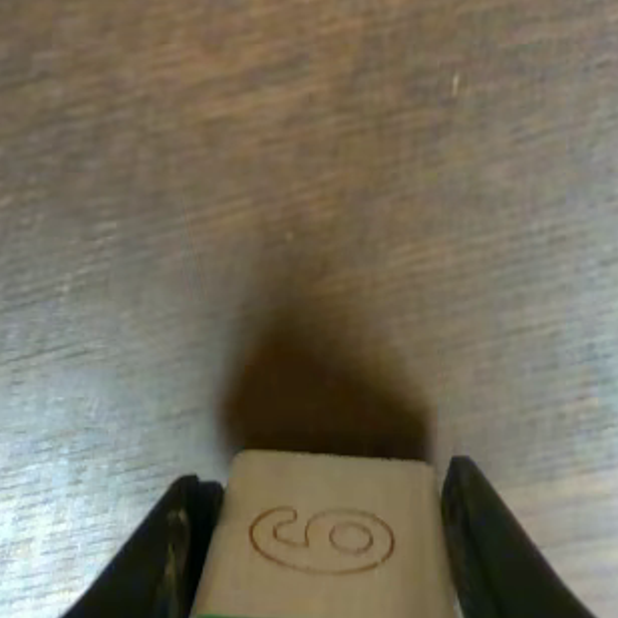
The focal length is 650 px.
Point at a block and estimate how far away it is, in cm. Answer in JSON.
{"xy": [324, 566], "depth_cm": 7.7}
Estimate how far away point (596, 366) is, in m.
0.10
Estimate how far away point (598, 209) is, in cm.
8.8
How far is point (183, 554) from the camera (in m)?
0.08
